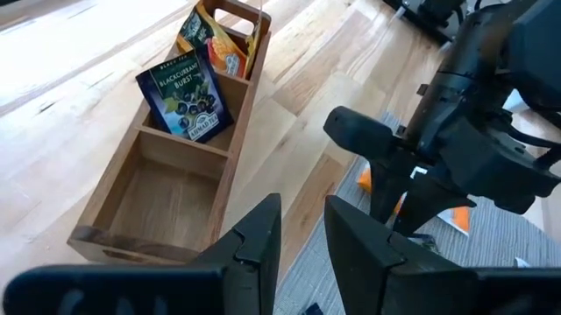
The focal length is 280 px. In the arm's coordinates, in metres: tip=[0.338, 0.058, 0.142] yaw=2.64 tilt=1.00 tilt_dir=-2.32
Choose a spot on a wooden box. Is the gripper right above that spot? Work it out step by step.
Wooden box: at (166, 192)
Where the gripper would land: (231, 282)
Error right in the image ≈ -0.061 m
Error up in the image ≈ 0.061 m
Image right, in the arm's axes = (cos(yaw), sin(yaw)) = (cos(2.64), sin(2.64)) = (-0.877, 0.481)
Image up, in the arm's axes = (-sin(yaw), cos(yaw)) = (-0.481, -0.877)
Move = error right × image right + error up × image up = -0.061 × (-0.877, 0.481) + 0.061 × (-0.481, -0.877) = (0.024, -0.083) m
Target = tip + move = (0.338, 0.058) + (0.024, -0.083) = (0.362, -0.025) m
Length of the move = √(0.024² + (-0.083)²) = 0.086 m
Lined up (within 0.02 m)? 0.086 ≥ 0.02, so no
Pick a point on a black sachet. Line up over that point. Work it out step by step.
Black sachet: at (187, 92)
Where the gripper would land: (231, 282)
Error right in the image ≈ -0.062 m
Error up in the image ≈ 0.127 m
Image right, in the arm's axes = (cos(yaw), sin(yaw)) = (cos(2.64), sin(2.64)) = (-0.877, 0.481)
Image up, in the arm's axes = (-sin(yaw), cos(yaw)) = (-0.481, -0.877)
Move = error right × image right + error up × image up = -0.062 × (-0.877, 0.481) + 0.127 × (-0.481, -0.877) = (-0.007, -0.141) m
Target = tip + move = (0.338, 0.058) + (-0.007, -0.141) = (0.331, -0.083) m
Length of the move = √((-0.007)² + (-0.141)²) = 0.141 m
Lined up before moving (within 0.02 m)? 0.141 ≥ 0.02, so no
